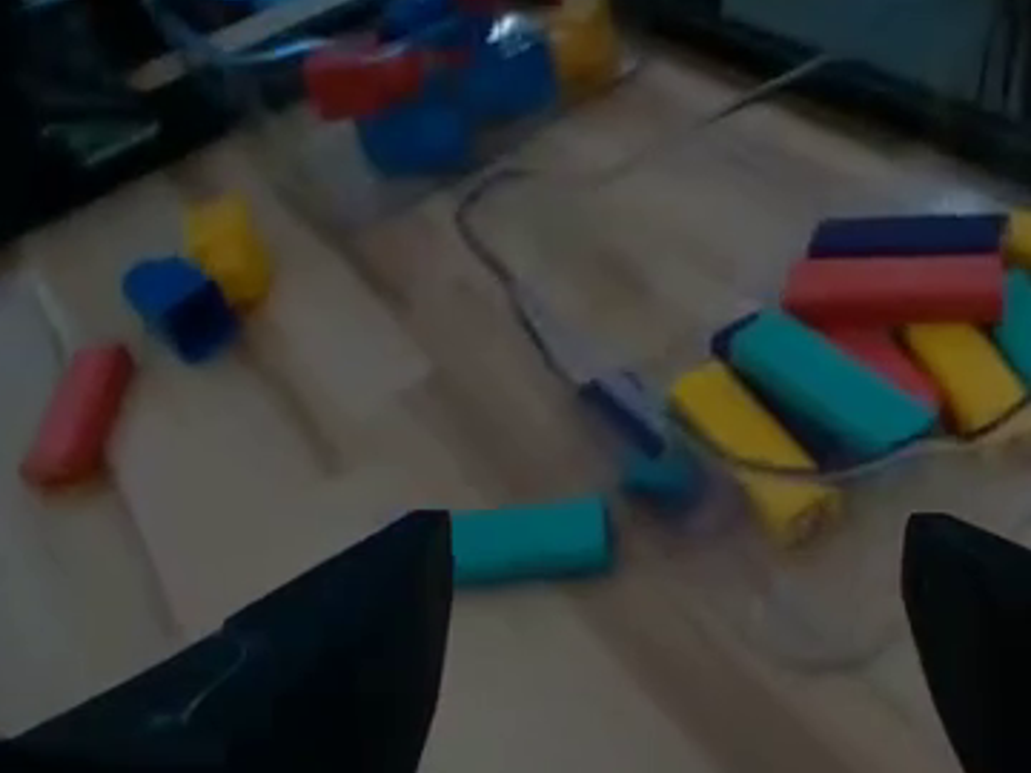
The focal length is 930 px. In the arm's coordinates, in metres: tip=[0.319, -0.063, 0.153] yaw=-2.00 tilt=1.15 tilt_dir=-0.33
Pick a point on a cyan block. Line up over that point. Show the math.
Cyan block: pixel (528, 542)
Where the gripper would land: below the picture
Error right in the picture ≈ -0.069 m
Error up in the picture ≈ 0.119 m
Picture right, in the arm's axes = (cos(yaw), sin(yaw)) = (cos(-2.00), sin(-2.00)) = (-0.416, -0.909)
Picture up, in the arm's axes = (-sin(yaw), cos(yaw)) = (0.909, -0.416)
Move = error right × picture right + error up × picture up = -0.069 × (-0.416, -0.909) + 0.119 × (0.909, -0.416) = (0.137, 0.013) m
New position = tip + move = (0.319, -0.063) + (0.137, 0.013) = (0.456, -0.050) m
Distance to move = √(0.137² + 0.013²) = 0.138 m
Lined up already (within 0.02 m)? 0.138 ≥ 0.02, so no
